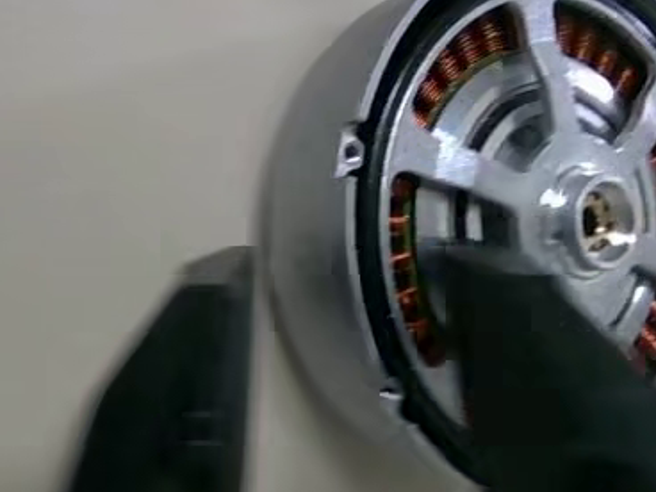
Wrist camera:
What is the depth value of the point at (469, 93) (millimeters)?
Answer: Roughly 123 mm
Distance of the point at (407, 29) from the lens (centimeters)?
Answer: Roughly 11.9 cm
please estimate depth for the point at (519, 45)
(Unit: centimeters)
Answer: Roughly 12.8 cm
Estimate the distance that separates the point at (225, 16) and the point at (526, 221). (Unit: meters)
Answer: Roughly 0.064 m
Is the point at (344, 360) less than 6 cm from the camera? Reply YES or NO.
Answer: NO
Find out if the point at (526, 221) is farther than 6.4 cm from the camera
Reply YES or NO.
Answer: YES
